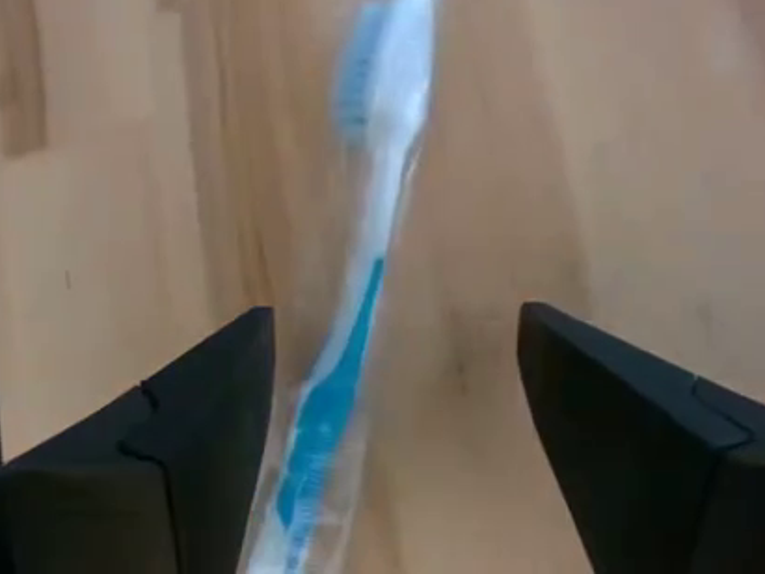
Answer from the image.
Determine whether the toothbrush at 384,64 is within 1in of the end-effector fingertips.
no
